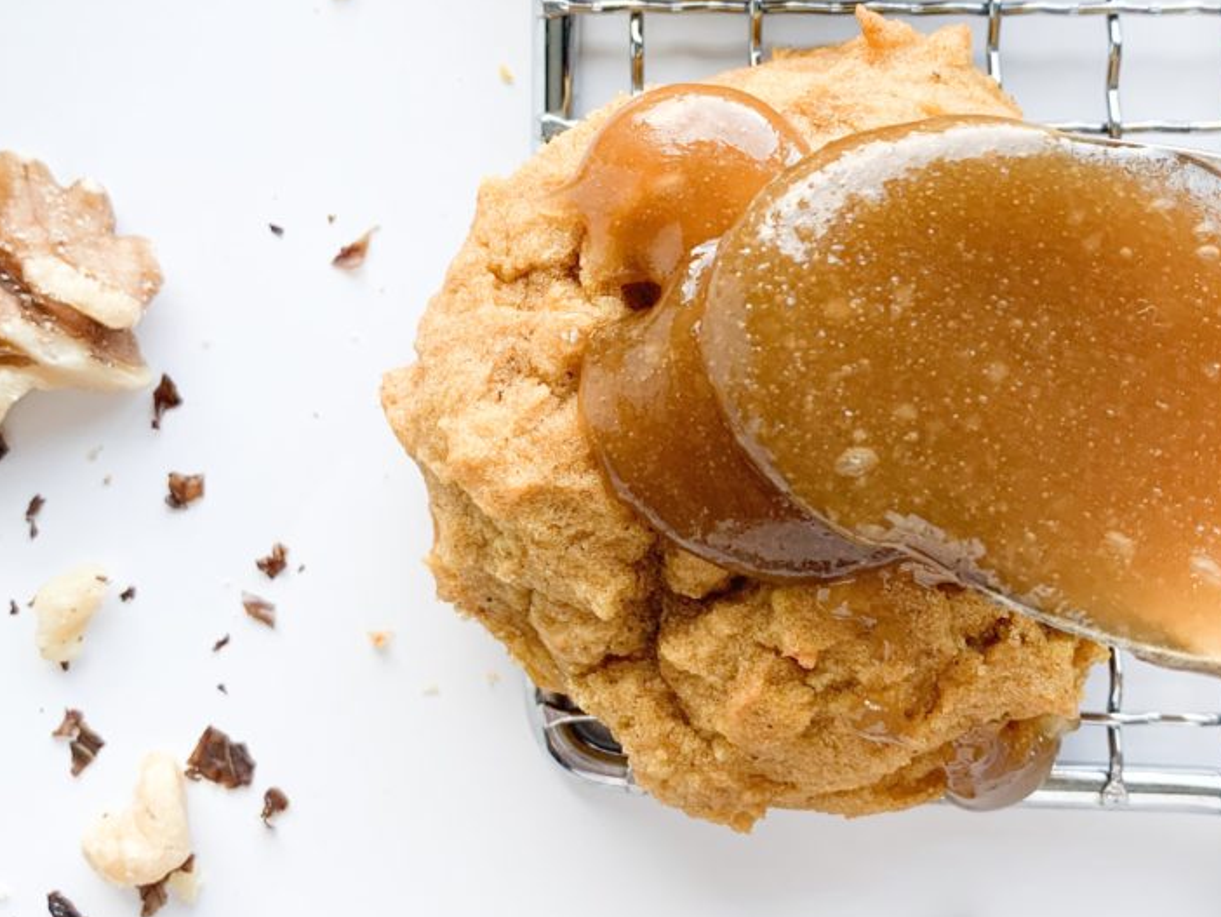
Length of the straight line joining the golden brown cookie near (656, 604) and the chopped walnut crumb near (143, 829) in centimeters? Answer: 6.2
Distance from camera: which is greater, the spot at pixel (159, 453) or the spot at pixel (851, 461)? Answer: spot at pixel (159, 453)
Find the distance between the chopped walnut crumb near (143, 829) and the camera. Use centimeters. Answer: 25.1
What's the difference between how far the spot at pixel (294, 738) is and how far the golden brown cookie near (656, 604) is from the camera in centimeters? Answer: 3.4
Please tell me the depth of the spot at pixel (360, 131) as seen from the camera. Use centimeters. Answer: 25.2
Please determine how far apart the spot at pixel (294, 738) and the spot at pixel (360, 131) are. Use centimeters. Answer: 5.8
